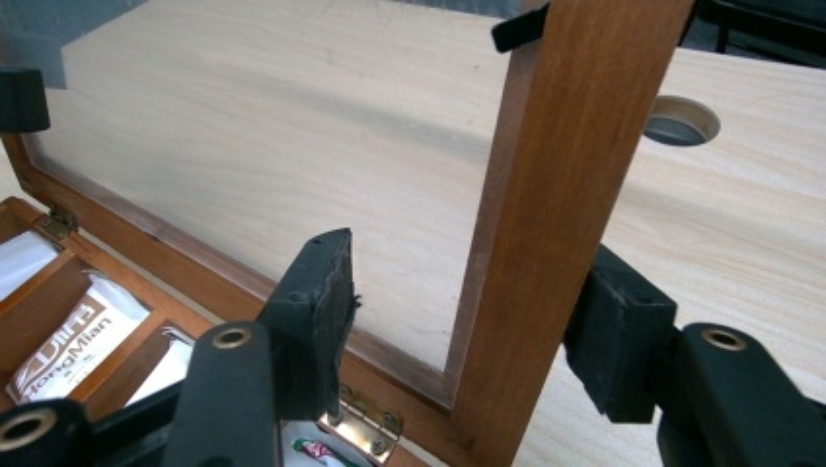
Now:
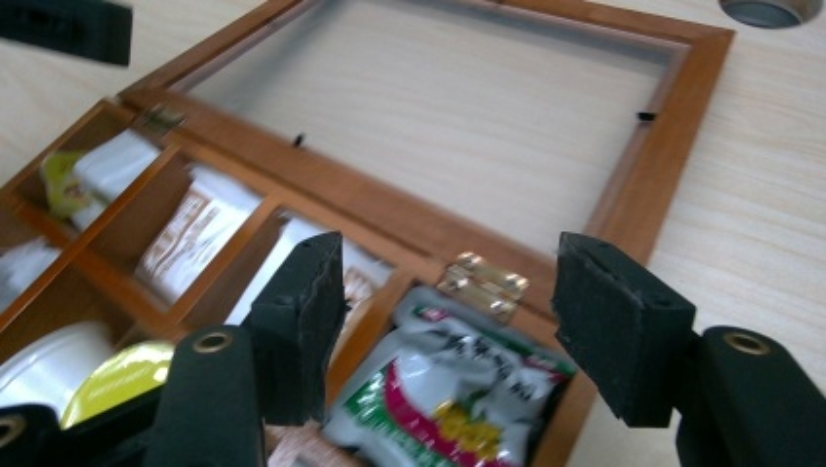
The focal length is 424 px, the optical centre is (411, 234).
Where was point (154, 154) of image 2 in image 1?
[53, 256]
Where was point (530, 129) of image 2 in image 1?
[452, 234]
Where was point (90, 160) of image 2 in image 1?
out of view
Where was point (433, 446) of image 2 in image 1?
out of view
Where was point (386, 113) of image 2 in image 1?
[314, 214]
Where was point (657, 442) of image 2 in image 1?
out of view
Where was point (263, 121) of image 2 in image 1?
[192, 217]
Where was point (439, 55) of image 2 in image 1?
[371, 157]
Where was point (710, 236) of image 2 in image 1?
hidden
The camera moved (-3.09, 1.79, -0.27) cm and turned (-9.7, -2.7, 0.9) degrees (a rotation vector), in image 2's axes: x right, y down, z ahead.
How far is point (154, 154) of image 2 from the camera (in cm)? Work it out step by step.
Same point in image 1: (53, 256)
Lens distortion: small
Without the rotation = (53, 256) rotated by (9.7, 2.7, -0.9) degrees = (84, 190)
Parallax in x = 84 - 154 = -70 px
Pixels from centre = 84 - 411 = -327 px
Depth = (focal length * move right - pixels from centre * move ahead) / parallax = (424 * (-3.09) - (-327) * (-0.27)) / (-70) = (-1310.16 - 88.29) / (-70) = -1398.45 / (-70) = 20.0 cm
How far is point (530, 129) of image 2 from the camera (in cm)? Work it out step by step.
Same point in image 1: (452, 234)
Lens distortion: small
Without the rotation = (452, 234) rotated by (9.7, 2.7, -0.9) degrees = (472, 160)
Parallax in x = 472 - 530 = -58 px
Pixels from centre = 472 - 411 = 61 px
Depth = (focal length * move right - pixels from centre * move ahead) / parallax = (424 * (-3.09) - 61 * (-0.27)) / (-58) = (-1310.16 - (-16.47)) / (-58) = -1293.69 / (-58) = 22.3 cm
